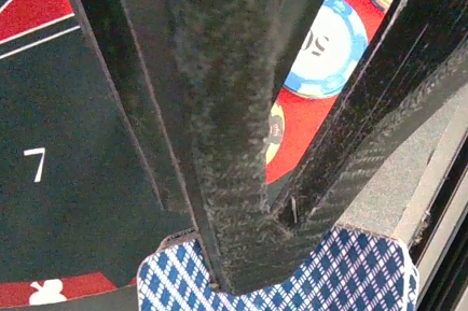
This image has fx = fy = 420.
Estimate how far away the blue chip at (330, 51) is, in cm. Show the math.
Actual size ~ 3.8 cm
Edge pixels: (308, 97), (352, 8)
Size in the image = sqrt((352 - 308)**2 + (97 - 8)**2) = 99 px
Depth = focal length * actual size / size in the image = 420 * 3.8 / 99 = 16.1 cm
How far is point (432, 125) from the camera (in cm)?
18.7
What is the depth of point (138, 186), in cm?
17.4
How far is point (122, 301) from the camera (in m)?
0.181
